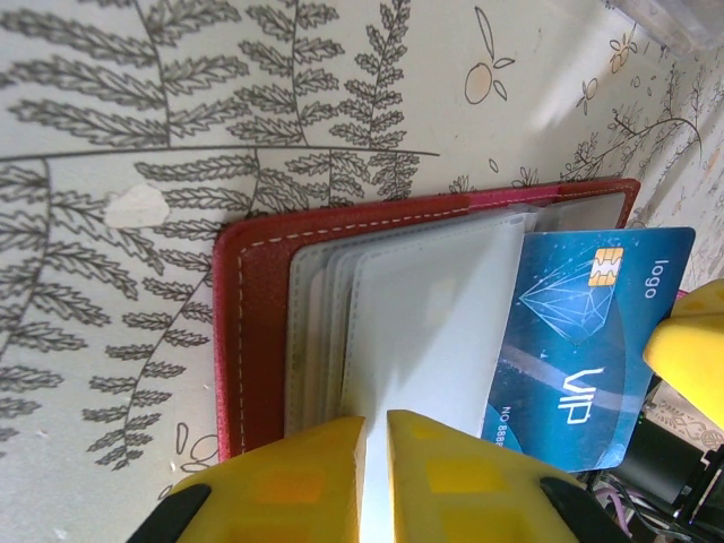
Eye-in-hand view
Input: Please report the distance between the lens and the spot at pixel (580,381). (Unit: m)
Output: 0.134 meters
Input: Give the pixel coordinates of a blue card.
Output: (588,328)
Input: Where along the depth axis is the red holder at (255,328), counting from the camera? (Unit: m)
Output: 0.072 meters
